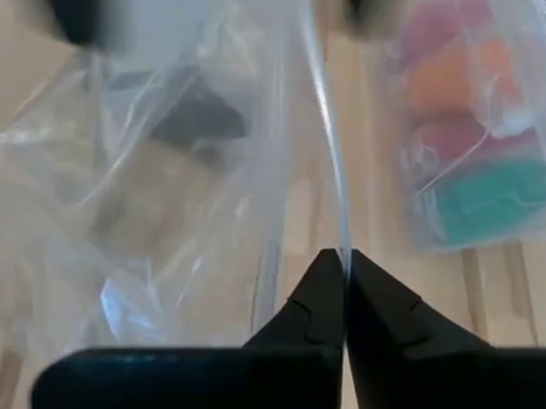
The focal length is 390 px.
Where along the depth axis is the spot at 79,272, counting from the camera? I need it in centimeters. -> I'd say 22.1 centimeters.
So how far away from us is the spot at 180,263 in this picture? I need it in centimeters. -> Depth: 23.5 centimeters.
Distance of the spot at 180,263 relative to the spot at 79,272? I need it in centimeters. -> ~5.4 centimeters
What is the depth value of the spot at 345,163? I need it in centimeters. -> It's 27.7 centimeters away.
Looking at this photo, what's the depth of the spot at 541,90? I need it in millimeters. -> Its depth is about 159 millimeters.
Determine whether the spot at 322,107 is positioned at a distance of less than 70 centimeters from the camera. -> Yes.
